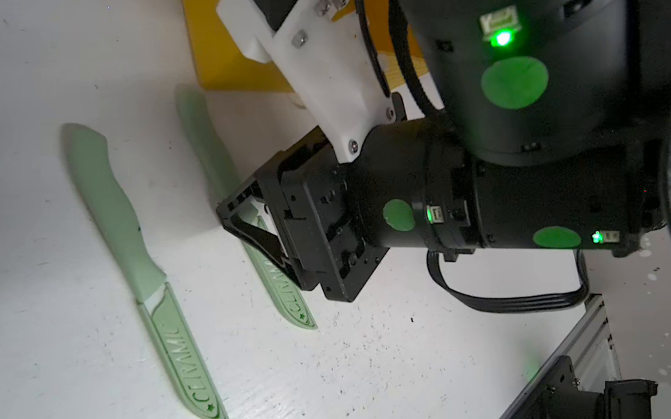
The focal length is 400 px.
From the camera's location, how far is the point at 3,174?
188 mm

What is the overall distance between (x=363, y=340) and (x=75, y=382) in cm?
20.2

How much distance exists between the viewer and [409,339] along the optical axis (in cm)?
36.2

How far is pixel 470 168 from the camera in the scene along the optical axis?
5.88 inches

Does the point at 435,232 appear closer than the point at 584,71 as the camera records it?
No

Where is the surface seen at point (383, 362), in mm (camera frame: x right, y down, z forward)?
(40, 121, 335)

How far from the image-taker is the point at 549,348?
558mm

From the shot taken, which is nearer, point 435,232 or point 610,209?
point 610,209

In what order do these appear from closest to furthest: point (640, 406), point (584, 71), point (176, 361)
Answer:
point (584, 71) < point (176, 361) < point (640, 406)

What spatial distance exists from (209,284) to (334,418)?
0.135m

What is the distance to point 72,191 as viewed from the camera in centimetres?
20.5

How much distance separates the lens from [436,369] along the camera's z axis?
380 mm

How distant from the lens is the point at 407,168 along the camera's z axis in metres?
0.165

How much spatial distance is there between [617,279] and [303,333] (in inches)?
26.77

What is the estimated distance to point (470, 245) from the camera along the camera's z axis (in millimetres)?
160

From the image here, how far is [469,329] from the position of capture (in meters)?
0.429

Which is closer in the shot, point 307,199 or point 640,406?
point 307,199

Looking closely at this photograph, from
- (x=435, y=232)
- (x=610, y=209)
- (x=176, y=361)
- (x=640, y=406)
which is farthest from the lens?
(x=640, y=406)

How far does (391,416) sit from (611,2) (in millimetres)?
314

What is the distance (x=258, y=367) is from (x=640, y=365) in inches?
30.24

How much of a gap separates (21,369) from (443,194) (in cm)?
20.1

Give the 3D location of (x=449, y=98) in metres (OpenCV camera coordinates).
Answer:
(0.033, -0.030, 0.121)

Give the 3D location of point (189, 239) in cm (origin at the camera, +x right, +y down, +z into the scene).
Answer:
(-8.8, 1.8, 24.2)
